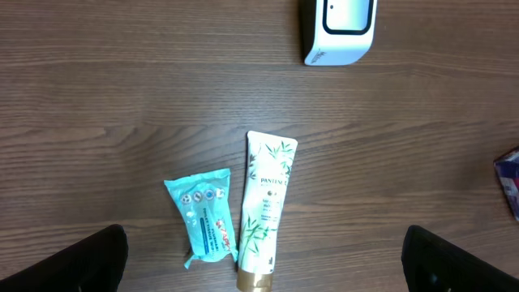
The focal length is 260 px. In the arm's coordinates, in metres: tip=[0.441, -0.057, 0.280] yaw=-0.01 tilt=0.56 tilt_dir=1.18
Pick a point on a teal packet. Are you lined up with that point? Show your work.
Teal packet: pixel (199, 191)
Where the gripper would land: (214, 182)
Error right in the picture ≈ -0.021 m
Error up in the picture ≈ -0.011 m
Picture right, in the arm's axes = (cos(yaw), sin(yaw)) = (cos(-0.01), sin(-0.01)) = (1.000, -0.010)
Picture up, in the arm's axes = (-sin(yaw), cos(yaw)) = (0.010, 1.000)
Move = error right · picture right + error up · picture up = -0.021 · (1.000, -0.010) + (-0.011) · (0.010, 1.000) = (-0.021, -0.011) m
Target = tip + move = (0.441, -0.057) + (-0.021, -0.011) = (0.420, -0.068) m
Distance to move = √((-0.021)² + (-0.011)²) = 0.024 m
Lined up (within 0.02 m)? 0.024 ≥ 0.02, so no
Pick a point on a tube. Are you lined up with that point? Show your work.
Tube: pixel (271, 148)
Where the gripper would land: (214, 182)
Error right in the picture ≈ 0.078 m
Error up in the picture ≈ 0.048 m
Picture right, in the arm's axes = (cos(yaw), sin(yaw)) = (cos(-0.01), sin(-0.01)) = (1.000, -0.010)
Picture up, in the arm's axes = (-sin(yaw), cos(yaw)) = (0.010, 1.000)
Move = error right · picture right + error up · picture up = 0.078 · (1.000, -0.010) + 0.048 · (0.010, 1.000) = (0.078, 0.047) m
Target = tip + move = (0.441, -0.057) + (0.078, 0.047) = (0.519, -0.010) m
Distance to move = √(0.078² + 0.047²) = 0.091 m
Lined up (within 0.02 m)? 0.091 ≥ 0.02, so no
